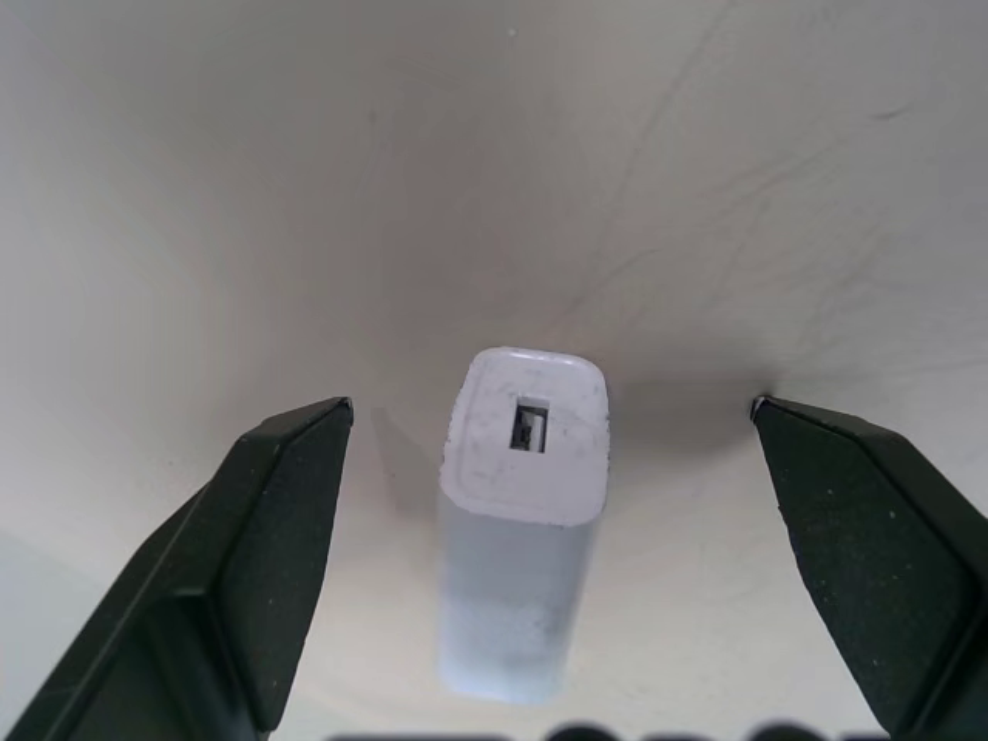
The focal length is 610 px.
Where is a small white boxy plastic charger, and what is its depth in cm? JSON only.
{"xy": [522, 477], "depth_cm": 8.2}
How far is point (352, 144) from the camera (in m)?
0.09
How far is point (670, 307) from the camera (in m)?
0.10
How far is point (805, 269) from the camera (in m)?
0.09
